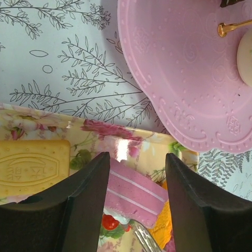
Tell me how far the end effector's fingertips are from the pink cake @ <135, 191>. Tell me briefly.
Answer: The distance separating the pink cake @ <135, 191> from the fingertips is 4.8 centimeters.
